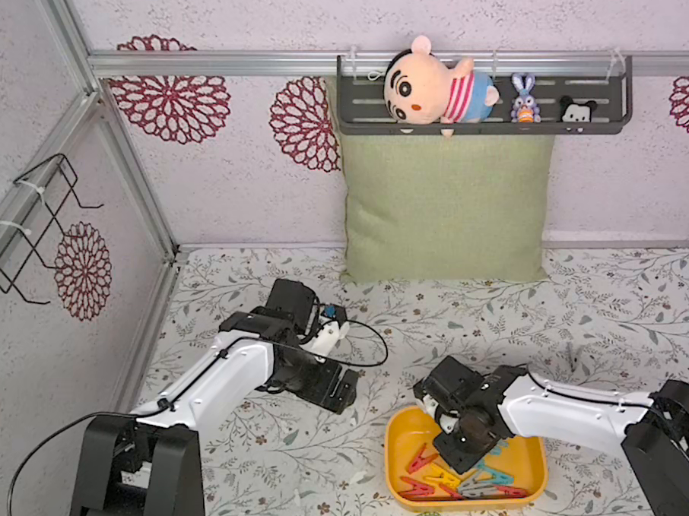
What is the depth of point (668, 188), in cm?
119.5
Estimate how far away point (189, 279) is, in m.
1.188
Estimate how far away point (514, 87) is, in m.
0.947
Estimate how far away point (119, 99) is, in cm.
101.1
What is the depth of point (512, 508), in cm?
88.1
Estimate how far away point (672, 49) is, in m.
0.969
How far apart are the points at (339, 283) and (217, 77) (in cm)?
44.5
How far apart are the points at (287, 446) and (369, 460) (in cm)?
14.1
